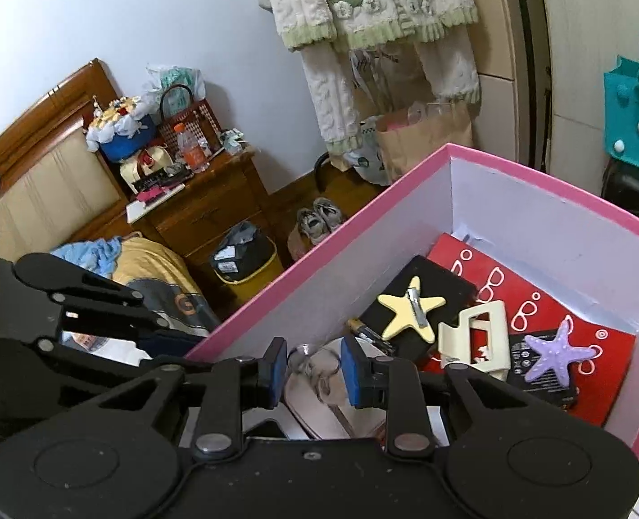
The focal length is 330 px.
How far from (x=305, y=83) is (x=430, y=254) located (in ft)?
4.516

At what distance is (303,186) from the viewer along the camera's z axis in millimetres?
1668

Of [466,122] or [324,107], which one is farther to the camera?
[466,122]

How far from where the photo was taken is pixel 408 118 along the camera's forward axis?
3.434ft

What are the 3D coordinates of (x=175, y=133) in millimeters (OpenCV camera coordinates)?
(-482, -431, 1004)

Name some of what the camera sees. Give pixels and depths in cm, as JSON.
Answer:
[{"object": "purple starfish", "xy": [555, 354], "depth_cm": 17.8}]

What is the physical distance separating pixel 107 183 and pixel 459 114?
1.235 m

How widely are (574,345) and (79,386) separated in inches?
11.68

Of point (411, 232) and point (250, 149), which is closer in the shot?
point (411, 232)

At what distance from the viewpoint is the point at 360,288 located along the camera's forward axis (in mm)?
246

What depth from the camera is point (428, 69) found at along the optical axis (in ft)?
3.158

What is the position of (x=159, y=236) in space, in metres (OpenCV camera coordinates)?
(-0.538, -0.082, 1.038)

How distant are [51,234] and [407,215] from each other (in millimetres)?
1303

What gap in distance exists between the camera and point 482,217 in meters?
0.263

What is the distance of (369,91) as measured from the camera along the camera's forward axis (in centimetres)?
130.4

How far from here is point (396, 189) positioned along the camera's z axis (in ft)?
0.744

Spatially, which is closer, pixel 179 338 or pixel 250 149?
pixel 179 338

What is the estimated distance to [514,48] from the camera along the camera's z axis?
0.764m
